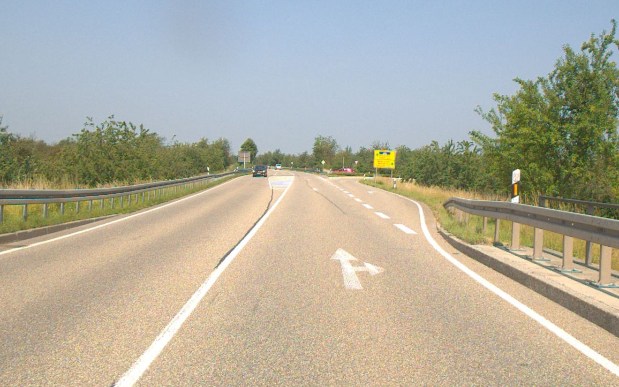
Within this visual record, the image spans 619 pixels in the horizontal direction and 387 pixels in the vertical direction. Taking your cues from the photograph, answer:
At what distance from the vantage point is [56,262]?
11.4 m

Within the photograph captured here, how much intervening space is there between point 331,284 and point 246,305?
1.84 metres

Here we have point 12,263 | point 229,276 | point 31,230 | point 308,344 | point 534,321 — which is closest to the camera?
point 308,344

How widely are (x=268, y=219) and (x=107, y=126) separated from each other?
4691 cm

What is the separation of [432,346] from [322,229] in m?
11.4

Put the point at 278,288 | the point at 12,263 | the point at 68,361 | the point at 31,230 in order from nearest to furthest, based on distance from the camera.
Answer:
the point at 68,361
the point at 278,288
the point at 12,263
the point at 31,230

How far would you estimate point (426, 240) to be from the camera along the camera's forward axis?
15.8 m

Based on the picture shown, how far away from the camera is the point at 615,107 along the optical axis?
856 inches

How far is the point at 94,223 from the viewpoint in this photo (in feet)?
62.6

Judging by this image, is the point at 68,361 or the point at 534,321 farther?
the point at 534,321

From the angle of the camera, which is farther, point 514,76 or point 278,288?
point 514,76

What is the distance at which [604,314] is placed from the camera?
7.56 metres

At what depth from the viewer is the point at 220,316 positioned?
7.60 m

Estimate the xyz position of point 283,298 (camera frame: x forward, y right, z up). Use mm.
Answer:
(8617, -286, -1130)

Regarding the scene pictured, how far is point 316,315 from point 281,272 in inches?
116

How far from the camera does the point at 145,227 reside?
17.8m

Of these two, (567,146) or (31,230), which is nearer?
(31,230)

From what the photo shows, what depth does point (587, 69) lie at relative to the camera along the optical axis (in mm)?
23794

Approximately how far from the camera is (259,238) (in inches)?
607

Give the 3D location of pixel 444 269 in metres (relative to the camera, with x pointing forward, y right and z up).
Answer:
(11.22, 2.00, -1.07)

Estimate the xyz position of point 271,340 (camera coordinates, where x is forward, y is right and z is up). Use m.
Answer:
(6.73, -0.34, -1.23)

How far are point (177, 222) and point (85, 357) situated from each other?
13.6 metres

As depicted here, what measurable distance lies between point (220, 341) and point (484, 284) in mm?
4488
